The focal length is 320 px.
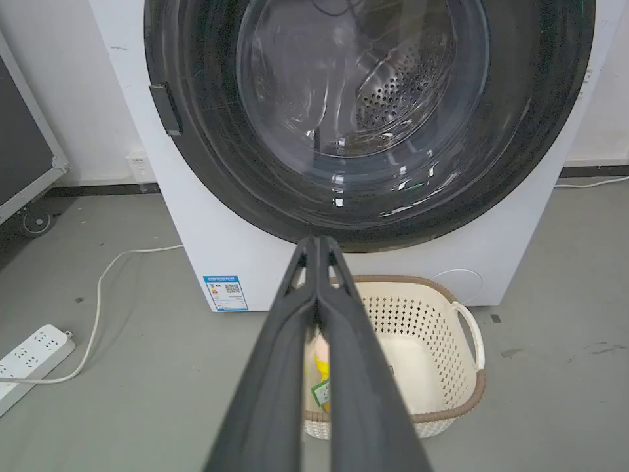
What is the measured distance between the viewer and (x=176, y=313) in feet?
2.468

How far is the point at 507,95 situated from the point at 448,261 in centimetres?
30.2

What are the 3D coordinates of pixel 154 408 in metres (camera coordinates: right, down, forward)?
(-0.292, 0.314, 0.588)

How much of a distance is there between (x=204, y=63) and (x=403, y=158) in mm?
295

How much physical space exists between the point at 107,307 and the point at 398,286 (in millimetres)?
694

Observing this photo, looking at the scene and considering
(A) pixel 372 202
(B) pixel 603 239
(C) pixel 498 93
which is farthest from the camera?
(B) pixel 603 239

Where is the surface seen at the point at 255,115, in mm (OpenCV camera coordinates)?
(-82, -165, 436)

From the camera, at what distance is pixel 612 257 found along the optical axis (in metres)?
0.760

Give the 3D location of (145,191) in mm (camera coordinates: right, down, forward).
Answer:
(-622, -165, 1185)

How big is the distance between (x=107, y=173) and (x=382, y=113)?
1.079m

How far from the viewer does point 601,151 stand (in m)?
0.970

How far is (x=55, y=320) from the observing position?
0.768 metres

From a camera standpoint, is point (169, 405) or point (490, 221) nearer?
point (490, 221)

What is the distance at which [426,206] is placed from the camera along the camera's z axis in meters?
0.444

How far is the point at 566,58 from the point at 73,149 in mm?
1337

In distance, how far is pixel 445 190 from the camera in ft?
1.408

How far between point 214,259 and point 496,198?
475 millimetres

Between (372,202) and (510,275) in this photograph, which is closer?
(372,202)

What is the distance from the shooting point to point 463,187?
421mm

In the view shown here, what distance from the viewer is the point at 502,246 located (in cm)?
54.4

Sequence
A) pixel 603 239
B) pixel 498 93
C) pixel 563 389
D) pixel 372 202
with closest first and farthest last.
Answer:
pixel 498 93
pixel 372 202
pixel 563 389
pixel 603 239

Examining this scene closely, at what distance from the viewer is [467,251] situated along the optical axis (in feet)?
1.813

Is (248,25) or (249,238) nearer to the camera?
(248,25)
